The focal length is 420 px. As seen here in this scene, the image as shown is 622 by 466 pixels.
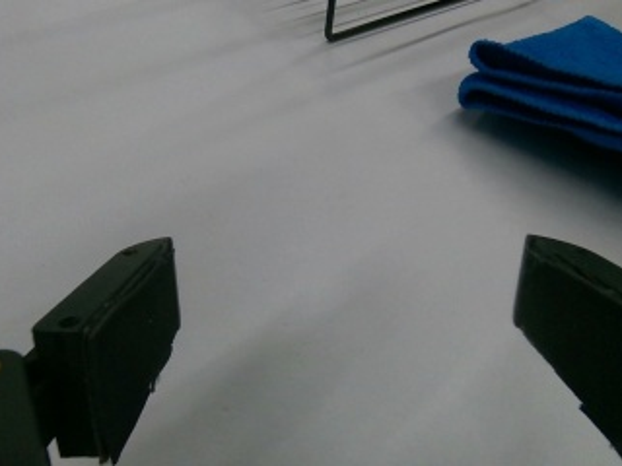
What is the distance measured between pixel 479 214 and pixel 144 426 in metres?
0.149

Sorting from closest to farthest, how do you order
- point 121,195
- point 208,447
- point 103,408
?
point 103,408, point 208,447, point 121,195

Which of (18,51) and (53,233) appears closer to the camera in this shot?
(53,233)

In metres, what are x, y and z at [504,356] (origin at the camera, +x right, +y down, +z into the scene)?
(0.066, 0.042, 0.144)

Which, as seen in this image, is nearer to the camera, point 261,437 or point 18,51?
point 261,437

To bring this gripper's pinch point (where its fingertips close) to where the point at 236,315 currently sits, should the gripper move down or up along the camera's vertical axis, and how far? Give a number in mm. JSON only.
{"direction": "down", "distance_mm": 21}

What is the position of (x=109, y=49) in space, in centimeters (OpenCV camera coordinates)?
(-11.1, -10.2, 22.9)

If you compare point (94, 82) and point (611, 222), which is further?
point (94, 82)

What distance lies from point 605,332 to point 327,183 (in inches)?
4.99

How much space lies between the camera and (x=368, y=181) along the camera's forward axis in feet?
0.617

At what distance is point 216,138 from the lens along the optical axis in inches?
7.67

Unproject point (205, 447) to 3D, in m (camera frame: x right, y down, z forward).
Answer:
(-0.030, 0.061, 0.118)

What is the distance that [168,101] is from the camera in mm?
207

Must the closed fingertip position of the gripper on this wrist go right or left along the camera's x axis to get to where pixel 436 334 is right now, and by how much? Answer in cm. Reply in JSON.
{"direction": "right", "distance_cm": 3.6}

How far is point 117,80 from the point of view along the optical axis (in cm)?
21.4

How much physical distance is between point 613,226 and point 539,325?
0.134 meters

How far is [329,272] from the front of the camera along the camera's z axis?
157 millimetres

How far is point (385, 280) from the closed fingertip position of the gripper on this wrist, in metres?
0.050

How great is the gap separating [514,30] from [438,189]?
0.175m

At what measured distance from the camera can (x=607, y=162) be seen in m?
0.212

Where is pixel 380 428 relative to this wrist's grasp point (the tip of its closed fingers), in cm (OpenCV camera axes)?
(1.3, 5.1, 1.2)

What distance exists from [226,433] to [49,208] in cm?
11.1

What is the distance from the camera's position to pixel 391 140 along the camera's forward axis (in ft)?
0.675

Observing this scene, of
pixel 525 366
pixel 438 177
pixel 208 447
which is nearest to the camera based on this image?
pixel 208 447

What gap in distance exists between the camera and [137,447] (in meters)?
0.116

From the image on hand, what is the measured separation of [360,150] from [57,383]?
0.163 meters

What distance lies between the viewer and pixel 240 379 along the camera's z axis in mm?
130
